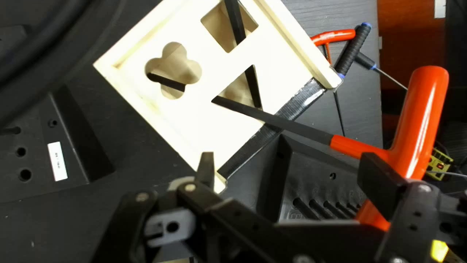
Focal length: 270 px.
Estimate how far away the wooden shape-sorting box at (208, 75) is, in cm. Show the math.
Real size ≈ 13.7 cm
Edge pixels: (148, 123), (289, 12)
Apparent size = √((289 − 148)² + (123 − 12)²) = 179 px
Depth = focal length × real size / apparent size = 270 × 13.7 / 179 = 20.7 cm
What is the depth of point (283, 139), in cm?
35.4
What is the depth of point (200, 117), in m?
0.217
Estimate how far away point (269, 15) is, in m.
0.209
